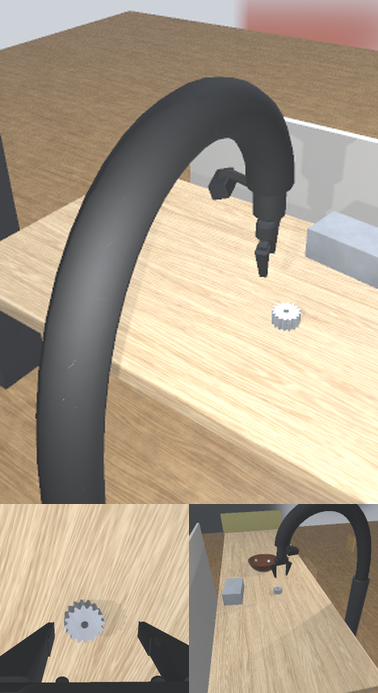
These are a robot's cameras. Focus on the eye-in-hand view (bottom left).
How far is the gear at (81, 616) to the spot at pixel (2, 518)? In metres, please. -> 0.130 metres.
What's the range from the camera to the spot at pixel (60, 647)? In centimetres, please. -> 25.7 centimetres.
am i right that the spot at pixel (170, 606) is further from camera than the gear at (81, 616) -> Yes.
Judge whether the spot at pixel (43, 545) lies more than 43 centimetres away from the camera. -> No.
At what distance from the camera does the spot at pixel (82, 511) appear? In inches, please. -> 8.5 inches.
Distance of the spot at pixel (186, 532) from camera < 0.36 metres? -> Yes.
